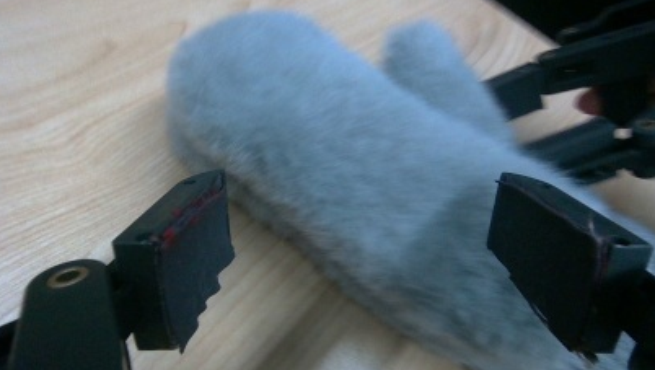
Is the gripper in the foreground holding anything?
No, its jaws are open and not gripping anything.
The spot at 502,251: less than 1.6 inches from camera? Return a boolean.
False
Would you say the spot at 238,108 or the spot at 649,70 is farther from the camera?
spot at 649,70
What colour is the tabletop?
Light wood brown
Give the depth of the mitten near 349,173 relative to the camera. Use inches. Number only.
4.6
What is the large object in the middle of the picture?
It is a fuzzy grey-blue mitten.
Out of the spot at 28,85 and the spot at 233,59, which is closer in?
spot at 233,59
